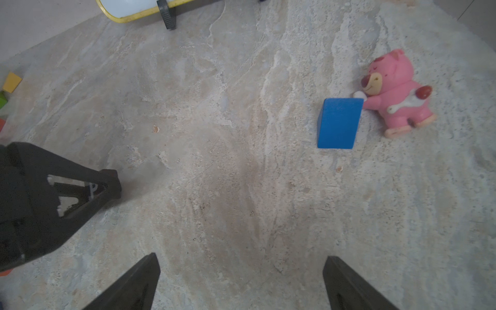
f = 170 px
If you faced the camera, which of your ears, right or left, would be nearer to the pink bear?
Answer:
Left.
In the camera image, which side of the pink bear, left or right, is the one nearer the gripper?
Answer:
Left.
